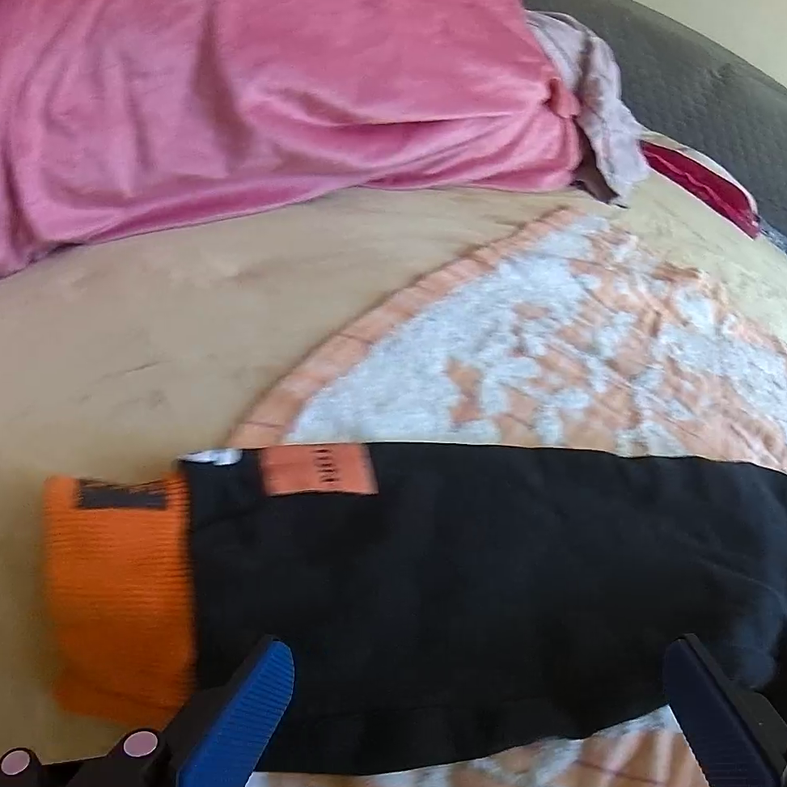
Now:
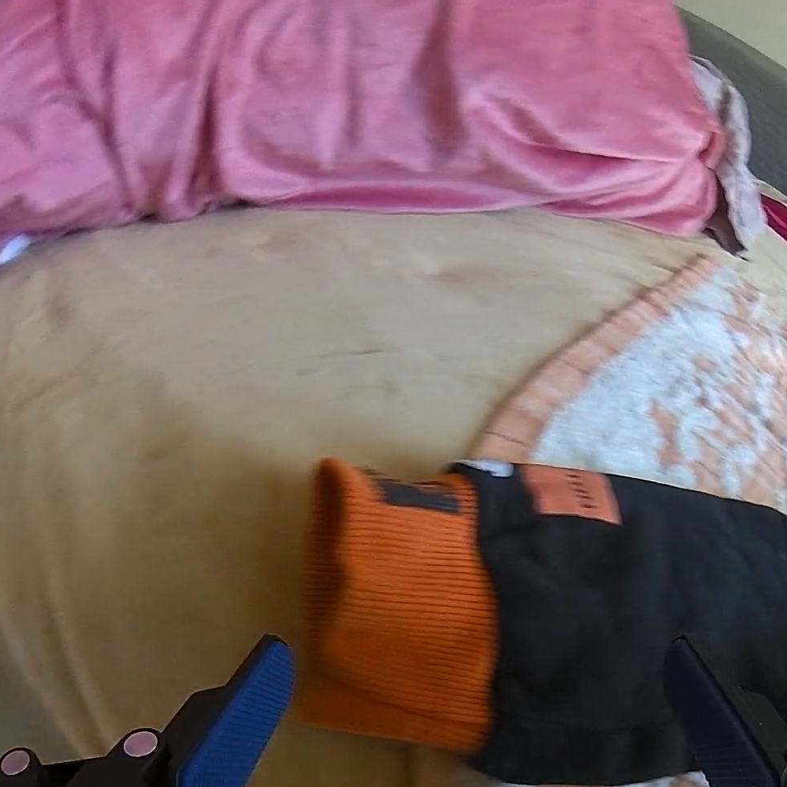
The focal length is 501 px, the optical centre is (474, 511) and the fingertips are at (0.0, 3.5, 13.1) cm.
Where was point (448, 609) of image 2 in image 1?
[145, 600]
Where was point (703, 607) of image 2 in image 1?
[482, 572]
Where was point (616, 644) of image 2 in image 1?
[342, 621]
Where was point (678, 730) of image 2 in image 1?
[441, 714]
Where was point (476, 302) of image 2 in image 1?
[265, 294]
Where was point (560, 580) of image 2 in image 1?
[277, 560]
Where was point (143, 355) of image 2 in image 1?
out of view
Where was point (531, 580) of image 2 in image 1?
[236, 564]
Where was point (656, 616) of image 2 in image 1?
[402, 587]
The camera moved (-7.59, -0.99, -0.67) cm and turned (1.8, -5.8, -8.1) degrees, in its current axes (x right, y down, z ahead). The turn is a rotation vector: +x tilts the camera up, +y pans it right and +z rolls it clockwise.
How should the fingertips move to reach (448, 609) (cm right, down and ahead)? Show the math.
Same point in image 1: (145, 600)
Lens distortion: too large to triangulate
Estimated depth ≈ 13.0 cm
Right of the camera = (x - centre x) · depth / focal length = (448 - 474) · 13.0 / 501 = -0.7 cm
Down from the camera = (y - centre y) · depth / focal length = (609 - 511) · 13.0 / 501 = 2.5 cm
Offset = (right, down, depth) - fingertips = (-0.7, 2.5, 13.0) - (0.0, 3.5, 13.1) = (-0.7, -1.0, -0.1) cm
Between the fingers? yes
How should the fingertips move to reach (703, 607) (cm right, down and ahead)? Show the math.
Same point in image 1: (482, 572)
Lens distortion: too large to triangulate
Estimated depth ≈ 18.5 cm
Right of the camera ≈ 9.3 cm
Down from the camera ≈ 3.9 cm
Offset = (right, down, depth) - fingertips = (9.3, 3.9, 18.5) - (0.0, 3.5, 13.1) = (9.3, 0.4, 5.4) cm
Between the fingers? no
